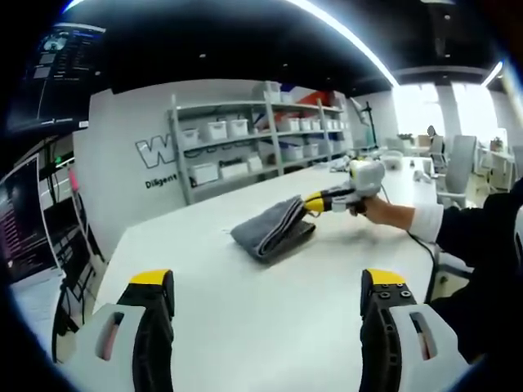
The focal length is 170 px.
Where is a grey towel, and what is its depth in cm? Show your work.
Location: (279, 229)
Endpoints: (244, 248), (303, 216)
Apparent size = √((303 - 244)² + (248 - 216)²) = 67 px
Physical size ≈ 16.0 cm
Depth = focal length · physical size / apparent size = 170 · 16.0 / 67 = 40.6 cm
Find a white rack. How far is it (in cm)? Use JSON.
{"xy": [248, 105], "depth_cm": 253.7}
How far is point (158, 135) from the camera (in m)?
2.216
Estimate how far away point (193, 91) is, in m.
2.419
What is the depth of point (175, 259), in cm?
44.3
